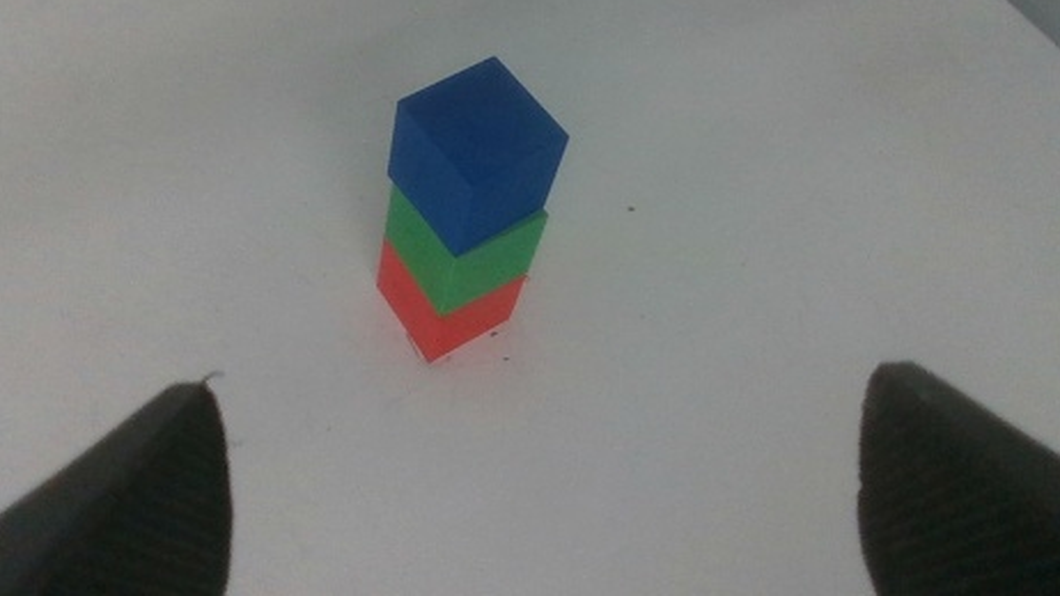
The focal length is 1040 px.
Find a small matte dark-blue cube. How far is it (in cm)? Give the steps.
Position in the image: (480, 138)
Endpoints: (425, 90), (526, 214)
Apparent span = sqrt((526 - 425)^2 + (214 - 90)^2) = 160 px
Actual span: about 6.7 cm
Distance from the camera = focal length * actual span / apparent span = 1040 * 6.7 / 160 = 43.5 cm
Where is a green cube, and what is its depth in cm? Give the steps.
Position in the image: (455, 278)
Endpoints: (392, 245), (528, 267)
Apparent span = sqrt((528 - 392)^2 + (267 - 245)^2) = 138 px
Actual span: about 6.3 cm
Distance from the camera = focal length * actual span / apparent span = 1040 * 6.3 / 138 = 47.5 cm
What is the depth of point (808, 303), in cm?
57.4
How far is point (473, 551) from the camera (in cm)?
46.1
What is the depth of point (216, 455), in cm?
11.6
